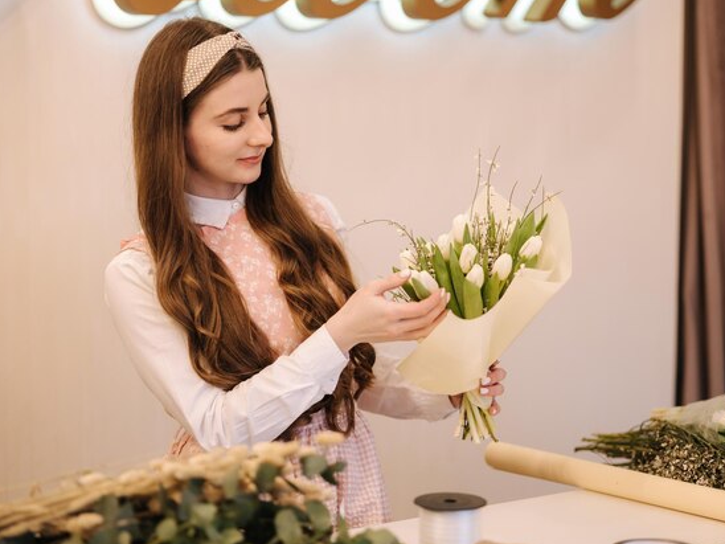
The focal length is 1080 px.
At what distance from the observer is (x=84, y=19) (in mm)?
3048

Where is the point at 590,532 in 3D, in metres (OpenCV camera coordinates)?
(0.39, 0.45, 1.84)

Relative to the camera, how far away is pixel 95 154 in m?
3.08

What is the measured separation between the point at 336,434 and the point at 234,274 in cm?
108

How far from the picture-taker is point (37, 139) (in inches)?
119

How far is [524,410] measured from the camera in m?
3.82

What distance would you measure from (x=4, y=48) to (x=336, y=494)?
164 cm

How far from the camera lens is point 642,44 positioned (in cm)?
398

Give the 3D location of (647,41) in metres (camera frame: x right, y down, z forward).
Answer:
(1.06, -0.85, 3.99)

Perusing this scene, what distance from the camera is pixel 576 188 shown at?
3887mm

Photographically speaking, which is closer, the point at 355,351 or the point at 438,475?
the point at 355,351

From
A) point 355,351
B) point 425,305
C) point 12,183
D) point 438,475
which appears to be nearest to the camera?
point 425,305

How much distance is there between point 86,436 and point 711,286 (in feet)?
7.56

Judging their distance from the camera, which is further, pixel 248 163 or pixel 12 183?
pixel 12 183

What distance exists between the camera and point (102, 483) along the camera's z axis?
109cm

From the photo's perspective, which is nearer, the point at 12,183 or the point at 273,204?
the point at 273,204

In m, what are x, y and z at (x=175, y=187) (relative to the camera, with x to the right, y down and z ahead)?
(-0.37, -0.17, 2.13)

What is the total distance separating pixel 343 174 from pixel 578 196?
37.6 inches

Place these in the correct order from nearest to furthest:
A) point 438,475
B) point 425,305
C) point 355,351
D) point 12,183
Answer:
point 425,305 → point 355,351 → point 12,183 → point 438,475

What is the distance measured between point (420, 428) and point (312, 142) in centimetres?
102

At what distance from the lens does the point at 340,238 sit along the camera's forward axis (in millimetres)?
2438

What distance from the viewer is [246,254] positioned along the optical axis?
2257 mm

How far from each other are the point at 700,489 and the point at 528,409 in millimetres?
1881
